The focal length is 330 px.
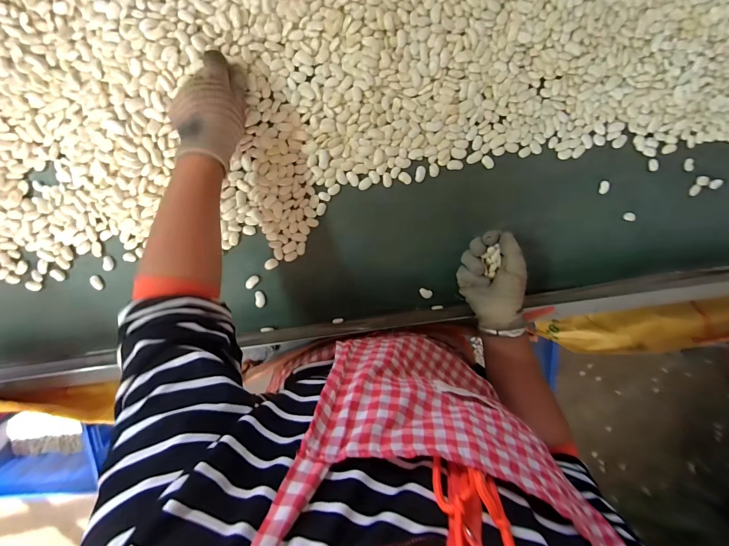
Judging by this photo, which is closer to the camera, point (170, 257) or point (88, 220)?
point (170, 257)

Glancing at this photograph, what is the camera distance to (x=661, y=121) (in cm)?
49.3

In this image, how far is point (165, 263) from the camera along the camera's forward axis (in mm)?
326

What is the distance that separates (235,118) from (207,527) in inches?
15.10

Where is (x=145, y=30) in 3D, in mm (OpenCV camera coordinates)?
(-273, -303, 409)

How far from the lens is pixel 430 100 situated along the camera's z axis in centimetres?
45.4

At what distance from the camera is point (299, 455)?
21.5cm

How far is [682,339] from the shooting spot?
2.045 ft

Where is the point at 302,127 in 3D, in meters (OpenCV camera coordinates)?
(-0.086, -0.203, 0.458)

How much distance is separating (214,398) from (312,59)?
43.5 cm

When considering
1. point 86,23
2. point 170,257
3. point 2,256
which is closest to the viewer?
point 170,257

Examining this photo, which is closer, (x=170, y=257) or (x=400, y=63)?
(x=170, y=257)

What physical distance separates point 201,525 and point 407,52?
0.515 m

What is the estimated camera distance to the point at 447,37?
16.98 inches

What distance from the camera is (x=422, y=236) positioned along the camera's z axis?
50.5 centimetres

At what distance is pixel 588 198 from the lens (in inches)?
20.30

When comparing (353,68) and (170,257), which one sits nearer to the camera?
(170,257)

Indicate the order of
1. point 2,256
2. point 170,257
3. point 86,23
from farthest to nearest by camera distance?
1. point 2,256
2. point 86,23
3. point 170,257

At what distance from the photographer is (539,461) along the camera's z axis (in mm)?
261

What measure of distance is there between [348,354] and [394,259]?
0.242 metres

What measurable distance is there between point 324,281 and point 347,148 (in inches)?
8.20

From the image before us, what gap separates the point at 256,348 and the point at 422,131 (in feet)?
1.317

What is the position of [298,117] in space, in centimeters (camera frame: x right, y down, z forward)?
(-9.2, -21.6, 45.5)
